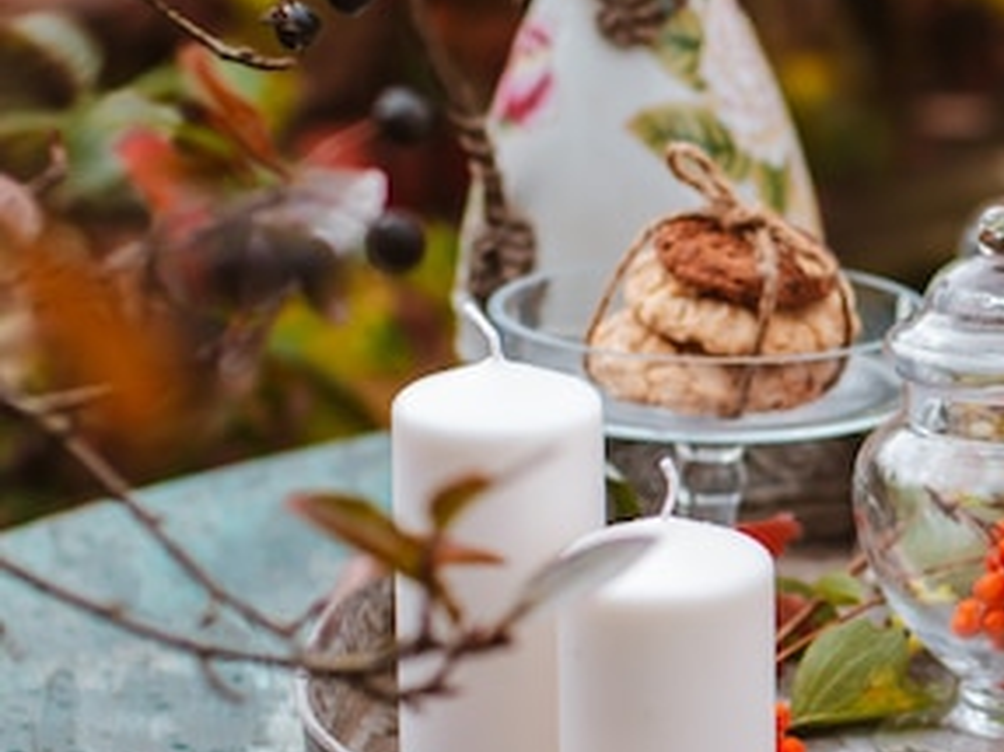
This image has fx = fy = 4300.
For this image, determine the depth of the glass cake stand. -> Depth: 1.56 m.
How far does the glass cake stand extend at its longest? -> Best guess, 0.15 m.
